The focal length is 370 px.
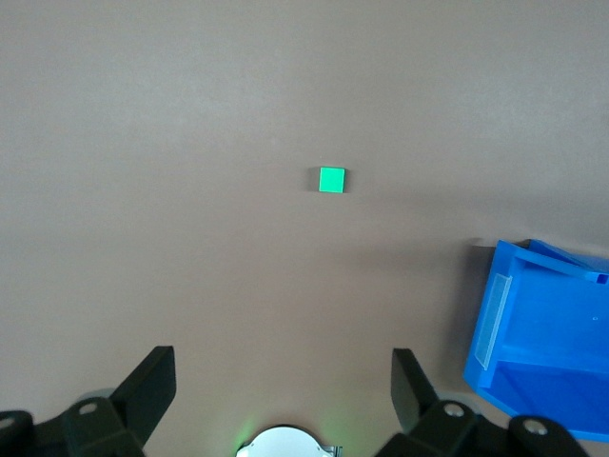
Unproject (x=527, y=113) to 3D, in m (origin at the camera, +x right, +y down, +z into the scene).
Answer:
(0.329, -0.178, 0.546)

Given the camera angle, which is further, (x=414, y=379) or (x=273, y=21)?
(x=273, y=21)

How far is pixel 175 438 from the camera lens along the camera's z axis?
714 millimetres

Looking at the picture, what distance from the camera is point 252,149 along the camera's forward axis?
0.578 meters

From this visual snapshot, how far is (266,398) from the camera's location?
2.237ft

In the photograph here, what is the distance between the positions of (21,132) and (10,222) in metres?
0.154

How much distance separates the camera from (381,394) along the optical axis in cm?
66.9

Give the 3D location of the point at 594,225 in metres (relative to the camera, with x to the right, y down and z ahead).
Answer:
(0.455, -0.012, 0.579)

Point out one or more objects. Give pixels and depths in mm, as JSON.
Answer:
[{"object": "green cube", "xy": [331, 179], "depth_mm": 554}, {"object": "empty blue bin", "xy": [533, 323], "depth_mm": 618}]

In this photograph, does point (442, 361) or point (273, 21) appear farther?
point (442, 361)

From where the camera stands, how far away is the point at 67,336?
669 mm

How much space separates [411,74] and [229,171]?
312mm

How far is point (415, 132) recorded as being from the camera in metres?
0.560

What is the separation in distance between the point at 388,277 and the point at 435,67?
331mm

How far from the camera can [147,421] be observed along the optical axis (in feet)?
0.416

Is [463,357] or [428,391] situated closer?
[428,391]

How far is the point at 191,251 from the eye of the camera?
0.621 meters

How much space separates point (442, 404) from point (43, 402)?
85.8 centimetres
